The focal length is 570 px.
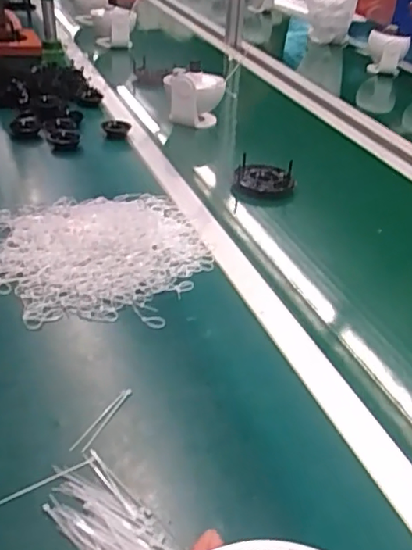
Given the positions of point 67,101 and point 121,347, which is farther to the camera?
point 67,101

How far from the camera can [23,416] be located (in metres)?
0.505

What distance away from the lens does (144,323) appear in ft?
2.016

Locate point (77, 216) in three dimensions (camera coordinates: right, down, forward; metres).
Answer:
(-0.165, -0.073, 0.764)

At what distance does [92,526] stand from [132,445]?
82mm

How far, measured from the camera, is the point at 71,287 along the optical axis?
65.1 cm

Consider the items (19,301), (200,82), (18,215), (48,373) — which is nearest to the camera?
(48,373)

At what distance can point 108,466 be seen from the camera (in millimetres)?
462

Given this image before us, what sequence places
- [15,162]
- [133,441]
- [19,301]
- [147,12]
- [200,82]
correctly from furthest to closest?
[147,12]
[200,82]
[15,162]
[19,301]
[133,441]

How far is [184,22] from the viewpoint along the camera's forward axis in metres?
2.076

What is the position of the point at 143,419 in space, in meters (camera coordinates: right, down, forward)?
(-0.055, 0.129, 0.501)

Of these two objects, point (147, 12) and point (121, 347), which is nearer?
point (121, 347)

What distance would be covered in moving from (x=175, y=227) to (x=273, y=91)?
80.5cm

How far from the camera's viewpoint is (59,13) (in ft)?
6.022

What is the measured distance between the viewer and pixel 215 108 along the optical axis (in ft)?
3.803

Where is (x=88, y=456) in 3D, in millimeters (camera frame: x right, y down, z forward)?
(-96, 149, 463)

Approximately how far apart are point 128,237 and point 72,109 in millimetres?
506

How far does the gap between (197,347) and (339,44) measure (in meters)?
1.624

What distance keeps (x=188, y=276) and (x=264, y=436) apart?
0.252 m

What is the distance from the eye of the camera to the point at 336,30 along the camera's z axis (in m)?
1.868

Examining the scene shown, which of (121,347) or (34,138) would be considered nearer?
(121,347)

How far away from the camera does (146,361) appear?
22.06 inches
